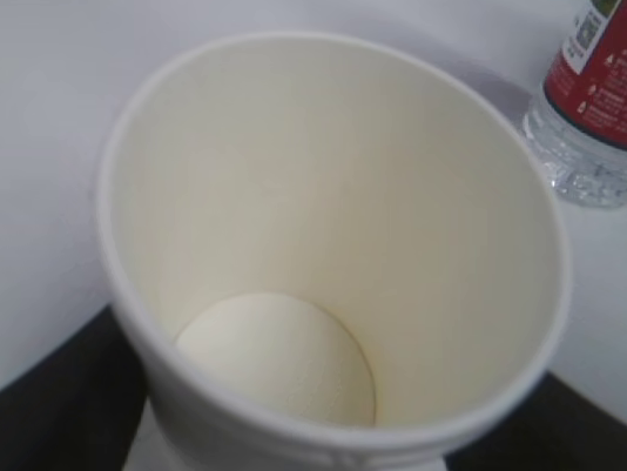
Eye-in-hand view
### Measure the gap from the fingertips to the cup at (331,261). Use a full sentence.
From the fingertips, the distance to the cup at (331,261) comes to 3.0 centimetres.

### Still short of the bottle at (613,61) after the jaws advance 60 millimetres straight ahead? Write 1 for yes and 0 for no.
1

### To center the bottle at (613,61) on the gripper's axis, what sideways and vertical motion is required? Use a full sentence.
Move the gripper 11.5 centimetres to the right and 3.4 centimetres up.

